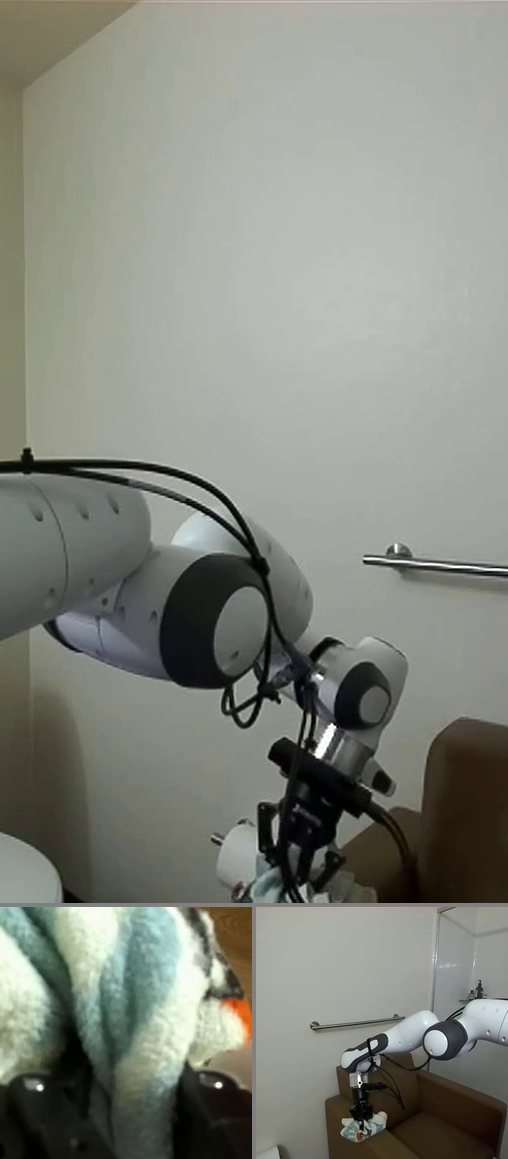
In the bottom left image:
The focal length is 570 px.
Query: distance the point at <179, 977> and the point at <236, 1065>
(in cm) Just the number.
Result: 94
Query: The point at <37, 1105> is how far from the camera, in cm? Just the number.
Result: 11
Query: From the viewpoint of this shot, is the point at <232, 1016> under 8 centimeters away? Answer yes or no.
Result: No
